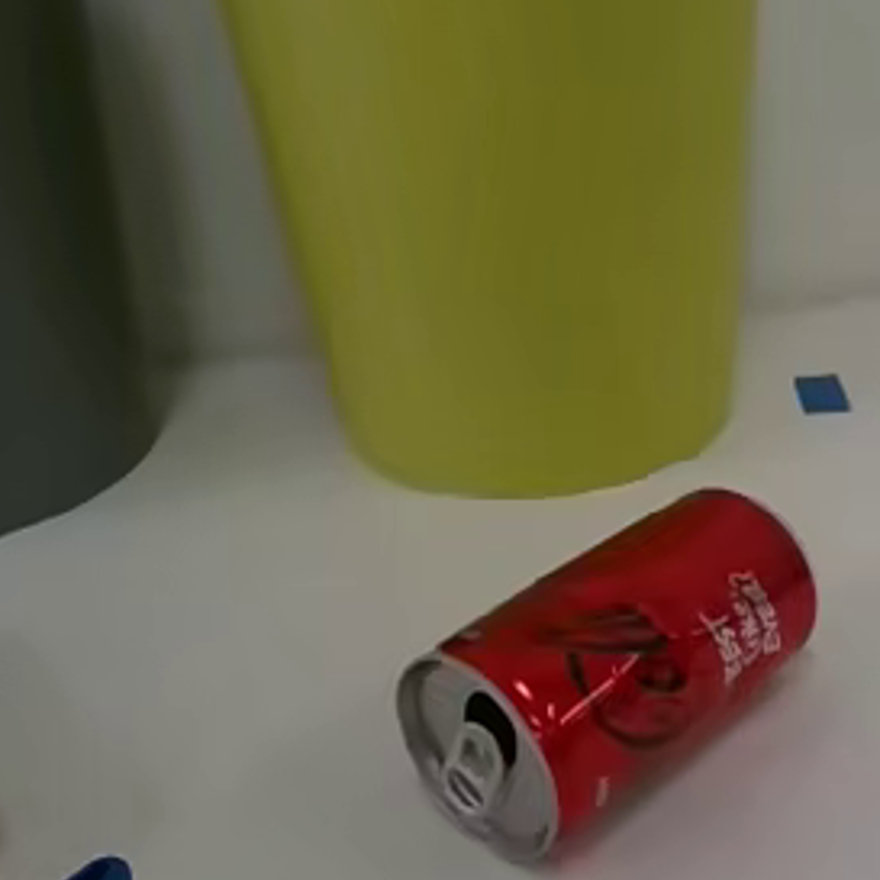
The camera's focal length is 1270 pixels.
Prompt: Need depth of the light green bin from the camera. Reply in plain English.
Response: About 38.7 cm from the camera.

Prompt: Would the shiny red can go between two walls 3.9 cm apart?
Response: No.

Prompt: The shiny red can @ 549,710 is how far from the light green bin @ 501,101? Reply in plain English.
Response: They're about 20.4 cm apart.

